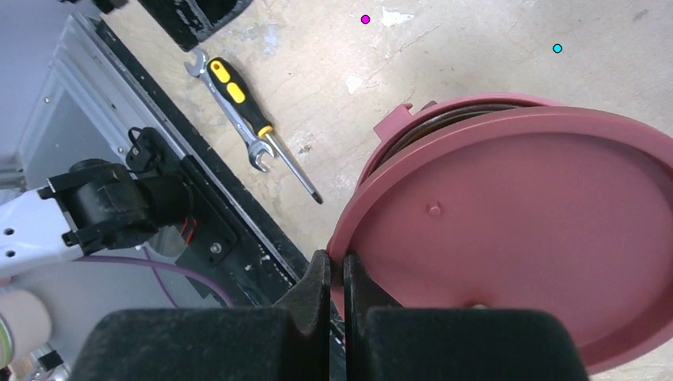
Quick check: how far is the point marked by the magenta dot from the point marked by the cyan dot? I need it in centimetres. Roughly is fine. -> 17 centimetres.
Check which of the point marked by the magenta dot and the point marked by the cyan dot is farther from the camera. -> The point marked by the magenta dot.
